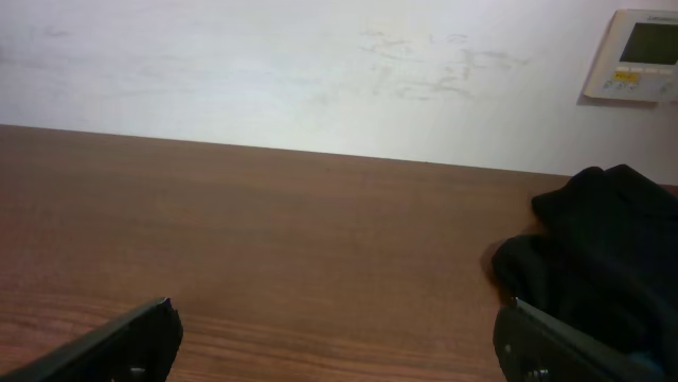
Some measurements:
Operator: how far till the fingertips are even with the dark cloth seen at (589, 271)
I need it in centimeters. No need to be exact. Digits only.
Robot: 18
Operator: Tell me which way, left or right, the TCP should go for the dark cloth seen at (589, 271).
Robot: right
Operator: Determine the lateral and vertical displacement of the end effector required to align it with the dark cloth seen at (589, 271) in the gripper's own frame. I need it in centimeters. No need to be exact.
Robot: 23 right, then 12 down
